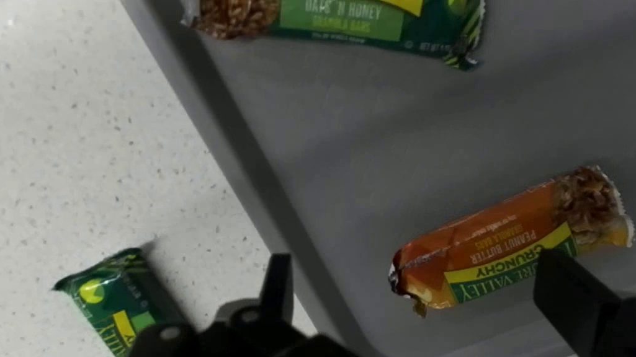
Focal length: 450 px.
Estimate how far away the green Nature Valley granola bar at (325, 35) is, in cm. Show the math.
Physical size ≈ 12.5 cm
Edges: (210, 35), (479, 35)
Size in the image = 479 - 210 = 269 px
Distance from the camera = focal length * physical size / size in the image = 450 * 12.5 / 269 = 20.9 cm
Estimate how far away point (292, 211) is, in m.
0.25
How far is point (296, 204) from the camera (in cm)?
25.3
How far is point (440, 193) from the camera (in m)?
0.25
